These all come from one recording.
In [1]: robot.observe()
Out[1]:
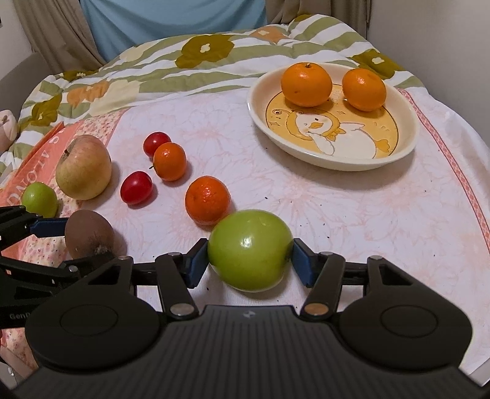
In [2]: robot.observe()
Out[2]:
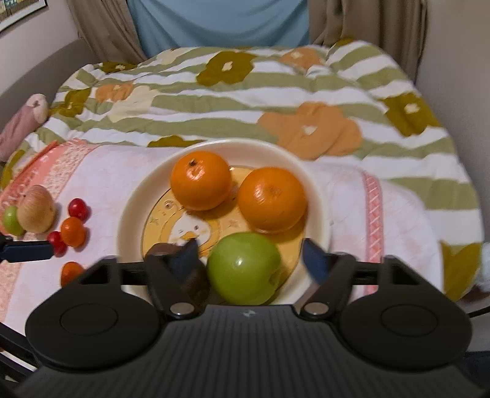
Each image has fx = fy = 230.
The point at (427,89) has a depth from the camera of 31.7 inches.
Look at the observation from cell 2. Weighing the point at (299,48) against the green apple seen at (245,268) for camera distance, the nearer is the green apple seen at (245,268).
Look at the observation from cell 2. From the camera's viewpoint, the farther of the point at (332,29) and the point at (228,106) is the point at (332,29).
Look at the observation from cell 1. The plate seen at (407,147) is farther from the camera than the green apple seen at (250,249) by 2.2 inches.
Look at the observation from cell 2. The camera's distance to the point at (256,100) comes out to 26.6 inches.
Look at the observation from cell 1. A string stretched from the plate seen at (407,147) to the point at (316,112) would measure 4.7 inches.
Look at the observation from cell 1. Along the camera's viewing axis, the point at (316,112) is 10.0 inches out.
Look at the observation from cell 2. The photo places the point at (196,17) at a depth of 43.7 inches.
